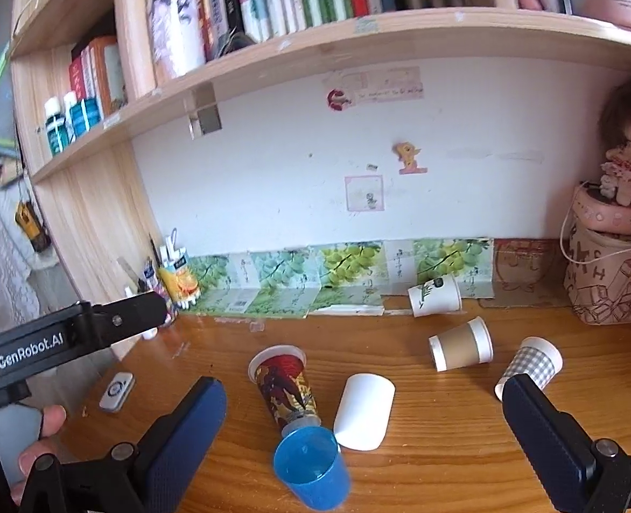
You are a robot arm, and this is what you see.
Operator: Where along the depth axis is the point at column 597, row 101, counting from the camera?
Robot: It's 36.6cm away.
Operator: What distance is the point at column 477, row 224 from the camera at?
Robot: 55.9cm from the camera.
Operator: Out of the point at column 181, row 229 and the point at column 471, row 217, which one is the farther away?
Robot: It's the point at column 181, row 229.
Operator: How far back from the lens is the point at column 109, row 356?
Robot: Around 65.7cm.
Operator: need distance the point at column 477, row 224 to the point at column 559, row 407
Robot: Around 35.7cm.
Operator: What's the z-distance of the point at column 559, row 407 from the camera?
Robot: It's 32.0cm away.
